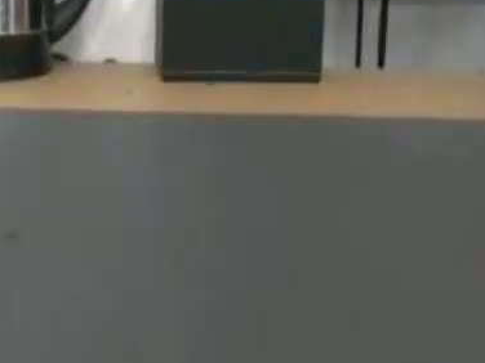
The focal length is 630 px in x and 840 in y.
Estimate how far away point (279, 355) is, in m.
0.247
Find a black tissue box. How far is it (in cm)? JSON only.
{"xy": [225, 27], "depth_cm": 74.7}
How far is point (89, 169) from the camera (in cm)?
44.6
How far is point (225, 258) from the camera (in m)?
0.325
